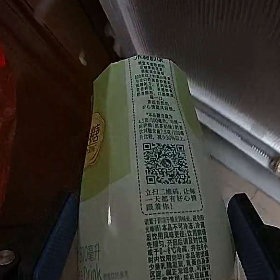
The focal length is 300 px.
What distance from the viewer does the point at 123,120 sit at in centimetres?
11.5

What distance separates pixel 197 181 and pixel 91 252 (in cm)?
4.5

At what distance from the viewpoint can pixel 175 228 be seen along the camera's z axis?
0.089 m

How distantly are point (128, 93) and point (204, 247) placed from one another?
0.069 metres

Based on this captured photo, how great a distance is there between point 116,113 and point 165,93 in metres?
0.023

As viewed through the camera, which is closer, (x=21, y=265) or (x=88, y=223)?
(x=21, y=265)

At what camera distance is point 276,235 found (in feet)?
0.269

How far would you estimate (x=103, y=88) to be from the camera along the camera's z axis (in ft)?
0.432

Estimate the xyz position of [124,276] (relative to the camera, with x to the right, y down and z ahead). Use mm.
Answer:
(-5, 43, 84)

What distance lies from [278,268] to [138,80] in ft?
0.306

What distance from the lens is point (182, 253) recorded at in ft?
0.280

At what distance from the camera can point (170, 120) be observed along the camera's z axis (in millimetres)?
116

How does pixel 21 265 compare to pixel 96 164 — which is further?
pixel 96 164

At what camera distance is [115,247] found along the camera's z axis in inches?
3.51

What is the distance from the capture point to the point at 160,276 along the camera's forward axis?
0.269 feet

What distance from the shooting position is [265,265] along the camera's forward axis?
0.073 m

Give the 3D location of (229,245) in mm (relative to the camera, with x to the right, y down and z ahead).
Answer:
(31, 37, 93)

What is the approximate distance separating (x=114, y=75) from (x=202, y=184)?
6.4cm

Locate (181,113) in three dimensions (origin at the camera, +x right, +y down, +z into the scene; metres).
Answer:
(0.017, -0.011, 0.122)
